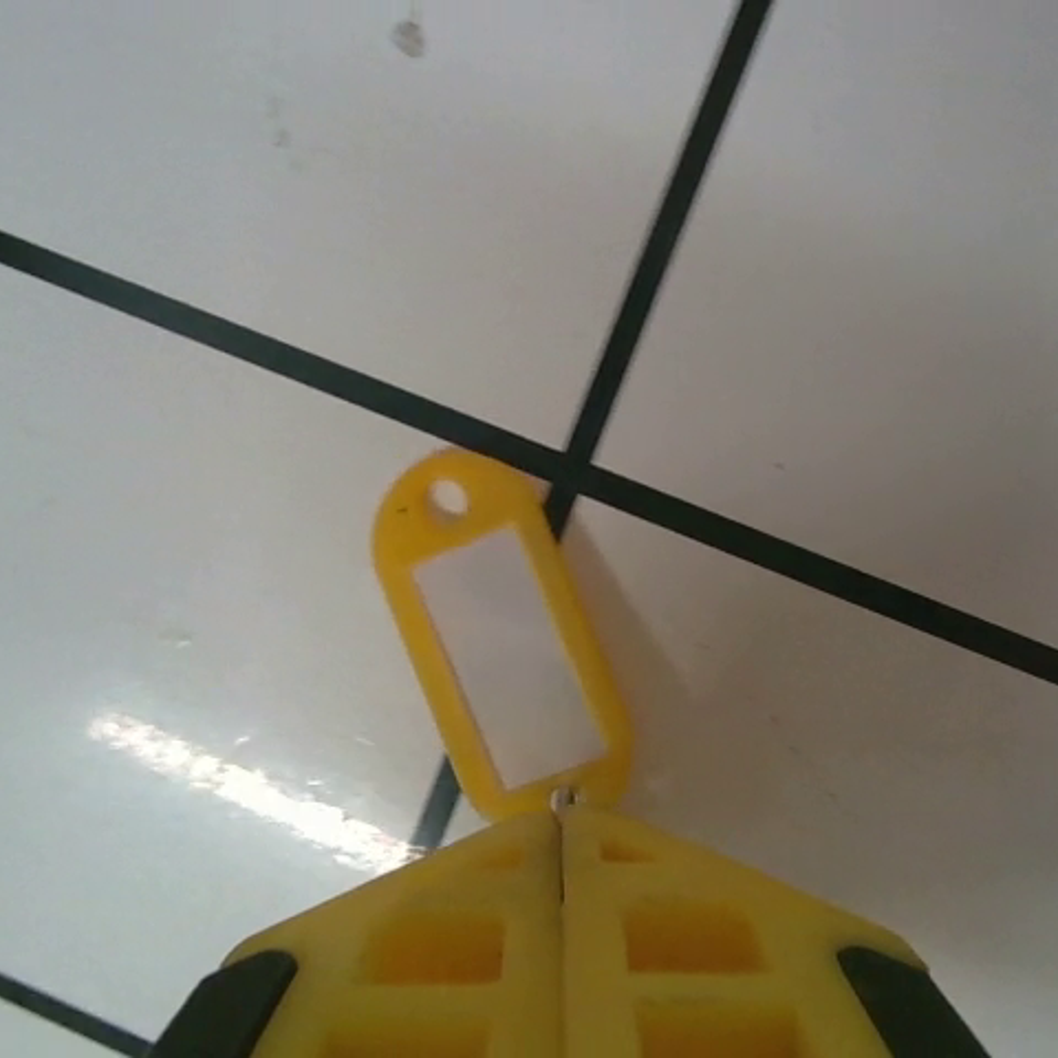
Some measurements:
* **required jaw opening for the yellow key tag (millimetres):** 23
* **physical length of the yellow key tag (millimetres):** 45
